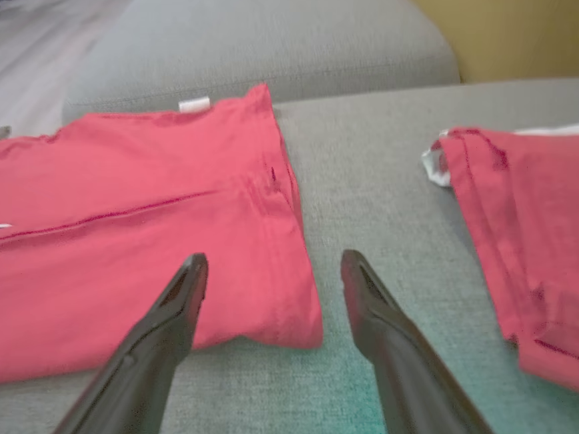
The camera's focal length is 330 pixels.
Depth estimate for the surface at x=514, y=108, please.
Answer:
26 cm.
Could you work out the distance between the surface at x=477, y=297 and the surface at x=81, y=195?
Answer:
22 cm.
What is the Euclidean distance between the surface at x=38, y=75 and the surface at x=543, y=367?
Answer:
191 cm.
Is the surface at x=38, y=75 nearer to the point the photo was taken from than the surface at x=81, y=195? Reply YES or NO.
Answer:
NO.
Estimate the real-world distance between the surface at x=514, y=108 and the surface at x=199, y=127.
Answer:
24 cm.
